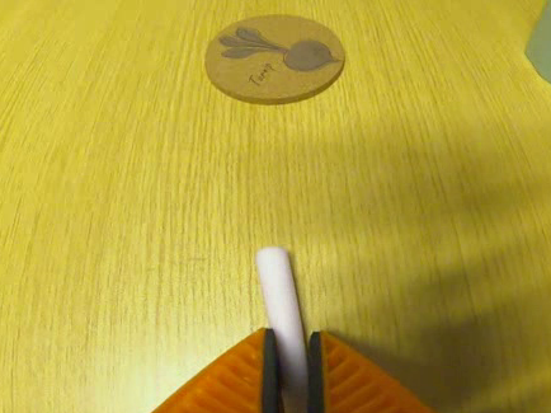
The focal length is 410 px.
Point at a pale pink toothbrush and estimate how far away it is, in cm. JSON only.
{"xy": [278, 294], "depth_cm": 14.1}
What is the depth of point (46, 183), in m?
0.171
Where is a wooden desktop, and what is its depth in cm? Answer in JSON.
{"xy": [57, 198], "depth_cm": 16.6}
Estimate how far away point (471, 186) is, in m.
0.171
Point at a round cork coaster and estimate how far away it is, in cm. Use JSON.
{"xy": [274, 59], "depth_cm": 20.7}
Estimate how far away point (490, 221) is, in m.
0.161
